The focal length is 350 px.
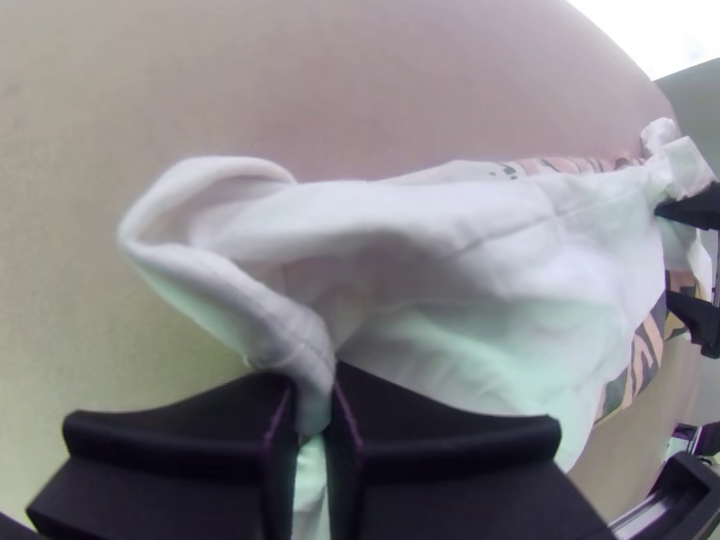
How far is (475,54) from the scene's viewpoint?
169 millimetres

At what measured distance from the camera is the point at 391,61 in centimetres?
14.4

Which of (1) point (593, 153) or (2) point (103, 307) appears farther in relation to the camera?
(1) point (593, 153)

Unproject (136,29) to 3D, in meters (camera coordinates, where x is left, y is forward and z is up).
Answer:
(0.090, 0.097, 0.105)

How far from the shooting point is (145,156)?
0.331 ft

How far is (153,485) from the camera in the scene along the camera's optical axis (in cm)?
3.3

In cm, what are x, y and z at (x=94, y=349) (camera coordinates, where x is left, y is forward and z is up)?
(9.0, 9.1, -2.8)

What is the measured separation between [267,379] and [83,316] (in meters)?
0.07

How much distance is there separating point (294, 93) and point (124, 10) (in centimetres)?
9.4

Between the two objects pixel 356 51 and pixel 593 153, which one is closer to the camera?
pixel 356 51

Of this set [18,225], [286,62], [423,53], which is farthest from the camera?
[423,53]

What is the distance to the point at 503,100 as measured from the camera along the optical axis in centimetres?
17.3

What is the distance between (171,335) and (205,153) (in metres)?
0.07

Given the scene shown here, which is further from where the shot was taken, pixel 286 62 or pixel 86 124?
pixel 286 62

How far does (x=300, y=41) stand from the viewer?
126mm

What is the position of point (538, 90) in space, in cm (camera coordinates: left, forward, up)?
(-12.8, 19.2, 12.2)

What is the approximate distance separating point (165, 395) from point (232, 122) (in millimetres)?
103

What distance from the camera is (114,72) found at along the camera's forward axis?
0.09m

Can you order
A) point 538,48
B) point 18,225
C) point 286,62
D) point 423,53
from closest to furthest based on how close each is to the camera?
1. point 18,225
2. point 286,62
3. point 423,53
4. point 538,48

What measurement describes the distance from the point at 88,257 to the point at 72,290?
0.01 m

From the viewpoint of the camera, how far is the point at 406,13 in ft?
0.50

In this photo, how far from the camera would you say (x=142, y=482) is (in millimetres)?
33

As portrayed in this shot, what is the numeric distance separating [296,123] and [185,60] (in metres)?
0.05
